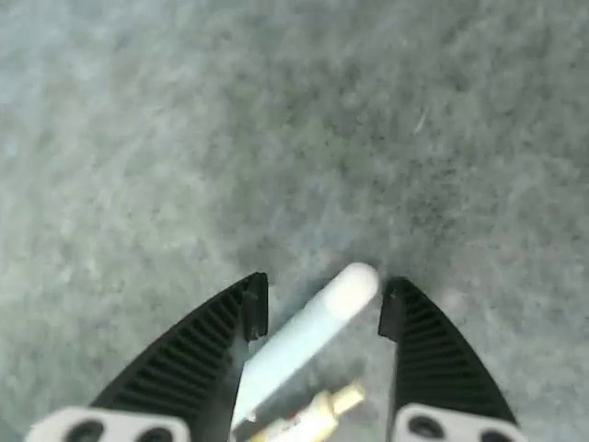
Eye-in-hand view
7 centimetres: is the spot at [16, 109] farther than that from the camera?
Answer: Yes
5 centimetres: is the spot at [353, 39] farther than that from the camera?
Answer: Yes
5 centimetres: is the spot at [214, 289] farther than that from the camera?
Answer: Yes
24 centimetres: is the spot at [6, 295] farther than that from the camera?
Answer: No
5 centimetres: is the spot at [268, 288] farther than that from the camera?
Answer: Yes
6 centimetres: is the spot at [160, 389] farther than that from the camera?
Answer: Yes
